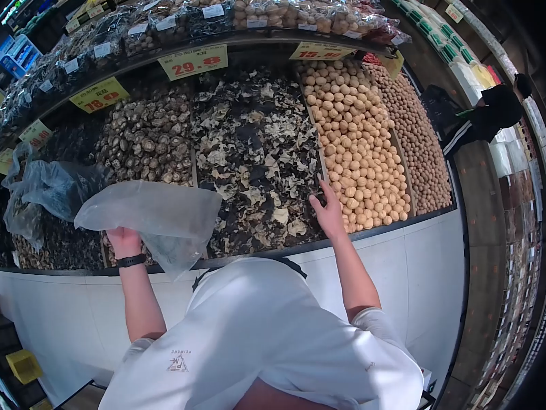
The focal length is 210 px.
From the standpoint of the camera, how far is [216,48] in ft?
1.575

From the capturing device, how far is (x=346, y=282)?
0.478 meters

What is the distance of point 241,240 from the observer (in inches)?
24.85

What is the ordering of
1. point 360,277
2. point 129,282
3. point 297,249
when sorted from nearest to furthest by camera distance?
1. point 129,282
2. point 360,277
3. point 297,249

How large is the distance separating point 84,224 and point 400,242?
200.6 cm

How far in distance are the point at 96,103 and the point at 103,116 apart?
0.115m

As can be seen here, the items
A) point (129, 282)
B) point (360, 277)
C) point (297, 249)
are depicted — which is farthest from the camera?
point (297, 249)

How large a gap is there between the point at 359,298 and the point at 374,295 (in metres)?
0.039

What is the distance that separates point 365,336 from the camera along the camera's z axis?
0.229 m

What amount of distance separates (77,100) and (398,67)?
1231 mm

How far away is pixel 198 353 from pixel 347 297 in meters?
0.384

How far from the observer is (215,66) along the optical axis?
0.584m

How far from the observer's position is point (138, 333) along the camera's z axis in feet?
1.040

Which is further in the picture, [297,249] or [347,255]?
[297,249]

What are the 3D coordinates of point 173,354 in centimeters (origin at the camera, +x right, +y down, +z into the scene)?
(-12.3, 19.3, 19.6)

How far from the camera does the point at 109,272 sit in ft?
1.883

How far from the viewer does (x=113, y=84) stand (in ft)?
1.507

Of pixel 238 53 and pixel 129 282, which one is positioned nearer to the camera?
pixel 129 282

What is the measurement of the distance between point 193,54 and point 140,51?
169 mm

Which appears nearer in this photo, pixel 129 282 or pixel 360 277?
pixel 129 282

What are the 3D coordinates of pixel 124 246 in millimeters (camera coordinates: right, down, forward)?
(-317, 90, 362)

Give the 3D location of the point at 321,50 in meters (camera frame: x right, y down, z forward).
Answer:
(0.185, -0.536, 0.574)

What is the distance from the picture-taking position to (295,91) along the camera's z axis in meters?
0.733
